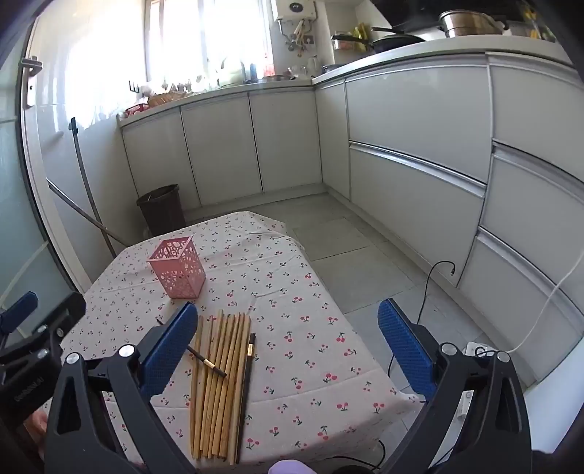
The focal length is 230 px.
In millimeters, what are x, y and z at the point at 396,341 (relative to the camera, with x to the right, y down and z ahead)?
(49, 45, 86)

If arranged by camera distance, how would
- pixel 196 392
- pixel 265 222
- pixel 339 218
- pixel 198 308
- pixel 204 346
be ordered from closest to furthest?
pixel 196 392, pixel 204 346, pixel 198 308, pixel 265 222, pixel 339 218

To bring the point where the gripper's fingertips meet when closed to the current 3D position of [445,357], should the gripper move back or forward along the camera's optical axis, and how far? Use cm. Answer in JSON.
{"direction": "back", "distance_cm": 7.3}

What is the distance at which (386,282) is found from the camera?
0.736 meters

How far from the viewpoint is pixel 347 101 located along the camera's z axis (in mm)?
865

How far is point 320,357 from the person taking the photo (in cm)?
27.6

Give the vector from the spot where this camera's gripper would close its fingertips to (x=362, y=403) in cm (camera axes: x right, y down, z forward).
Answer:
(8.8, 15.8, 7.8)

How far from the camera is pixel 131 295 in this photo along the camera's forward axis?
42.1 centimetres

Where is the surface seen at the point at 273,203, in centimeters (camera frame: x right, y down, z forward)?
(-9.7, -25.0, 146.9)

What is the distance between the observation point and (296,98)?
1156 millimetres

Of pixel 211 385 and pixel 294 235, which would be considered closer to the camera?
pixel 211 385

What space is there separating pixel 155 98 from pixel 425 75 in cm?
142.1

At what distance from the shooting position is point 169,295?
403mm

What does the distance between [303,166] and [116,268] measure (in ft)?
3.923

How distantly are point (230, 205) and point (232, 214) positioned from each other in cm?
73.4

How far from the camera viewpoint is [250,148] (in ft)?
4.098

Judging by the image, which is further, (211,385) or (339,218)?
(339,218)

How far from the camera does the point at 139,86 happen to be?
44.87 inches

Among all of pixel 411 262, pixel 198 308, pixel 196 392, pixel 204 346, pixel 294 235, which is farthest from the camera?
pixel 294 235

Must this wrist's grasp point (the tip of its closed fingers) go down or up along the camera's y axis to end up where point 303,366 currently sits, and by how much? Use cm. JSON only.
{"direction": "down", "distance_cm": 13.1}

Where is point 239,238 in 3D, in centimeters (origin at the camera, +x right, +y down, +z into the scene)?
(-12.5, -0.8, 57.1)

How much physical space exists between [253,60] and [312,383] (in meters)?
2.043

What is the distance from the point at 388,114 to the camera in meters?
0.649

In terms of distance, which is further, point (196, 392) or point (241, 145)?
point (241, 145)

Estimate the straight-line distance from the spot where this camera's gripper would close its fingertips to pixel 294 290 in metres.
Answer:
0.274

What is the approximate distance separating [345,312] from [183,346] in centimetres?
63.7

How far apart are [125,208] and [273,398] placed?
123.2 centimetres
